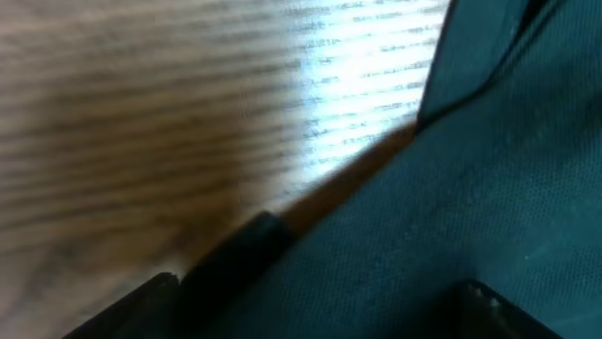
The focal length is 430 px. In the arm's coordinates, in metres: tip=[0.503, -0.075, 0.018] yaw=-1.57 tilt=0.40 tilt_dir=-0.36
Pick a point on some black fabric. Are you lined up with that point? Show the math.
Black fabric: at (558, 192)
Going straight down, the gripper lands at: (315, 285)
Offset right in the image ≈ 0.064 m
Offset up in the image ≈ 0.021 m
Image right, in the arm's axes = (cos(yaw), sin(yaw)) = (cos(-1.57), sin(-1.57)) = (0.001, -1.000)
Image up, in the arm's axes = (-sin(yaw), cos(yaw)) = (1.000, 0.001)
Move = offset right · image right + offset up · image up = 0.064 · (0.001, -1.000) + 0.021 · (1.000, 0.001) = (0.021, -0.064) m
Target = tip + move = (0.503, -0.075) + (0.021, -0.064) = (0.524, -0.139) m
Length of the move = √(0.021² + (-0.064)²) = 0.067 m
Lined up (within 0.02 m)? 0.067 ≥ 0.02, so no
